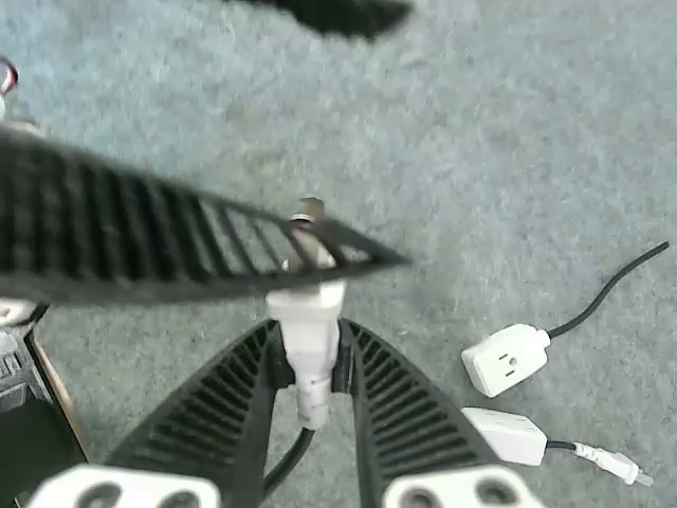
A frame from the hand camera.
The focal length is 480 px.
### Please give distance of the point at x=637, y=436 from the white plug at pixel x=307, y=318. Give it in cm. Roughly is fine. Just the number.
34

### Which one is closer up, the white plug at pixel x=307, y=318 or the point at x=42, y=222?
point at x=42, y=222

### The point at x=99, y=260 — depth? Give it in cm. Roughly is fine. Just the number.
6

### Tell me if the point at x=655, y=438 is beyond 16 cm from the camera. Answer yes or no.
Yes

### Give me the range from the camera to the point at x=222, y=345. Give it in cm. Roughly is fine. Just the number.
29

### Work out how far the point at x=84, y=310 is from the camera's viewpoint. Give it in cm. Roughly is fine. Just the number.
27

